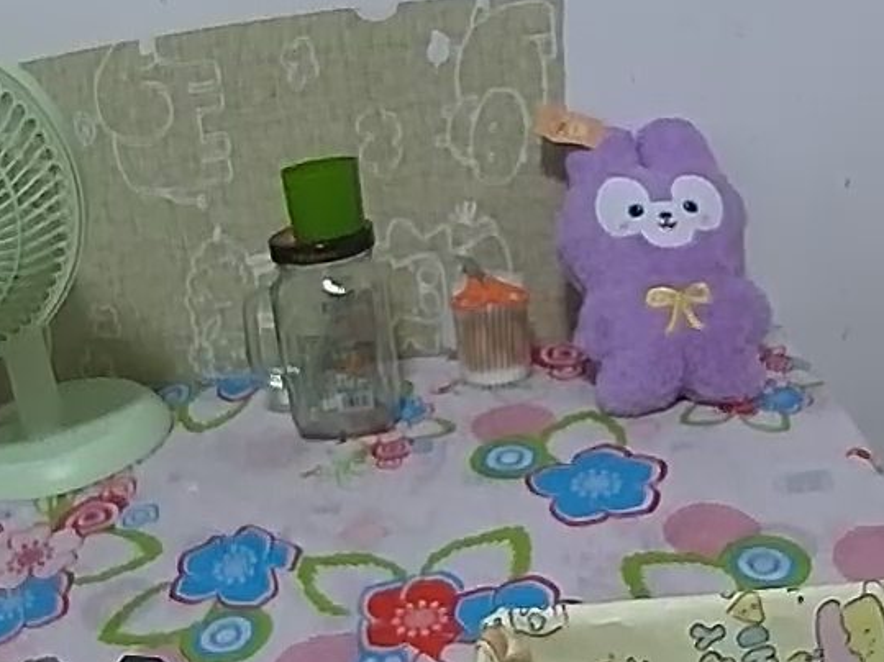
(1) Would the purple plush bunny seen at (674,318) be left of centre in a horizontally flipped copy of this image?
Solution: Yes.
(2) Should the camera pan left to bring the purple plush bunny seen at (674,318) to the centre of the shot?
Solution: No.
